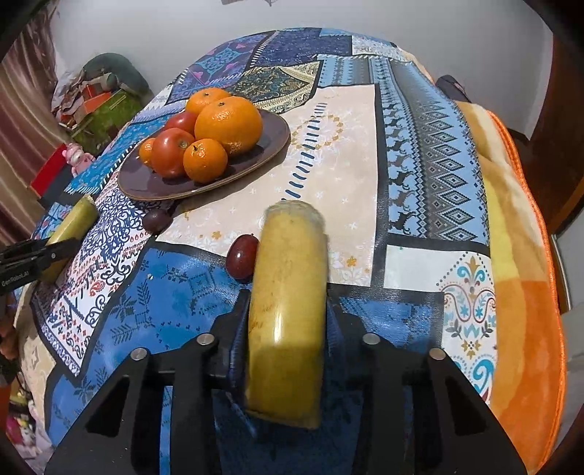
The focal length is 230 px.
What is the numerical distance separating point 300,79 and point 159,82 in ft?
4.866

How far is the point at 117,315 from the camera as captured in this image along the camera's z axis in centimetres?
12.3

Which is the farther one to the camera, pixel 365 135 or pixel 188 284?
pixel 365 135

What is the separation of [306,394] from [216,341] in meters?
0.043

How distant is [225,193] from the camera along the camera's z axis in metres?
0.174

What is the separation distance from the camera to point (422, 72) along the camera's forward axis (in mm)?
241

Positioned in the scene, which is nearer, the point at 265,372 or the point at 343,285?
the point at 265,372

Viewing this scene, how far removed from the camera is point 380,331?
0.103m

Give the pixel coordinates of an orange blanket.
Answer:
(526,311)

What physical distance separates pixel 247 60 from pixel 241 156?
36.2 centimetres

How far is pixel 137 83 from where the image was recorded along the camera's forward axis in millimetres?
1010

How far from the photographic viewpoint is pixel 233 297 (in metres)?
0.126

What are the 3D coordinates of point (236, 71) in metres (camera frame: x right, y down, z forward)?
(-0.105, -0.366, 0.375)

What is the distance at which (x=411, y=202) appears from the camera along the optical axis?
0.130 meters

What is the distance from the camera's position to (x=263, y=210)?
0.160 metres

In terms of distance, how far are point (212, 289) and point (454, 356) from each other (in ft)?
0.477

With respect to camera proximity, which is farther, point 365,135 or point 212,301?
point 365,135

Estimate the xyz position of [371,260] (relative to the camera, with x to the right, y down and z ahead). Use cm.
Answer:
(5.0, 1.0, 12.4)
